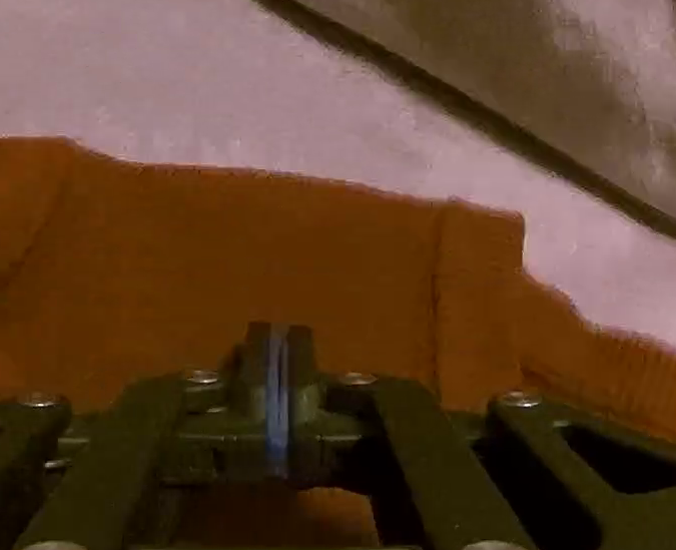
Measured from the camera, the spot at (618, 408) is 17 centimeters away.
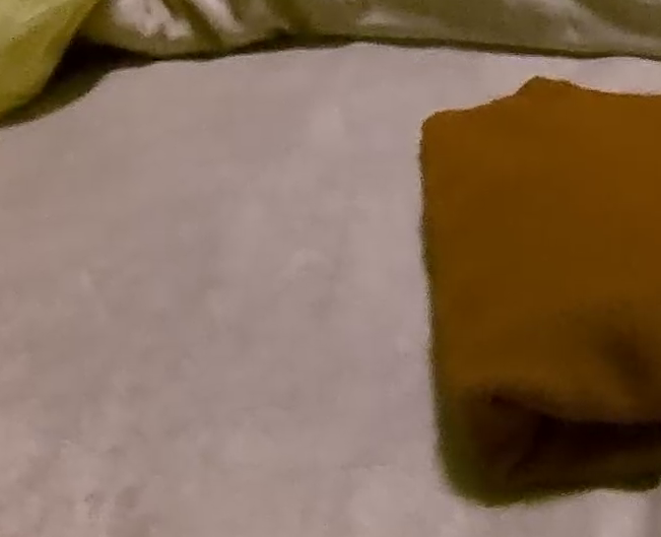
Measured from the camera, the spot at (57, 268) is 44 centimeters away.
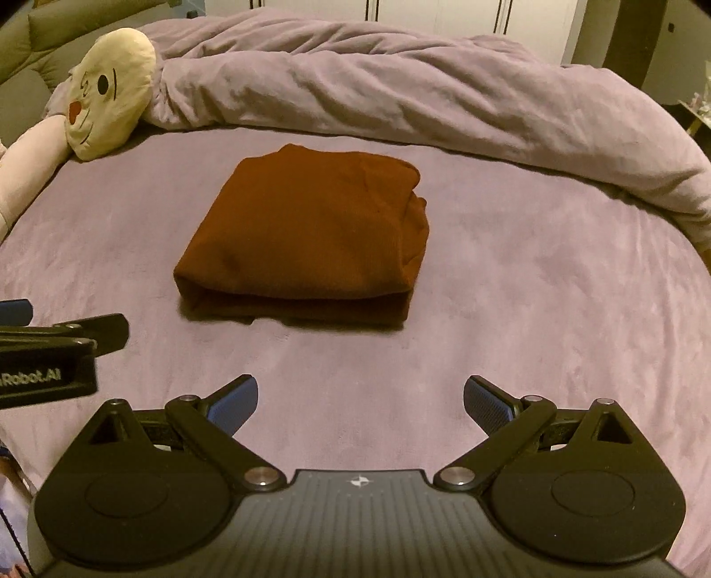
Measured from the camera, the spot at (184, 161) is 46 centimeters away.
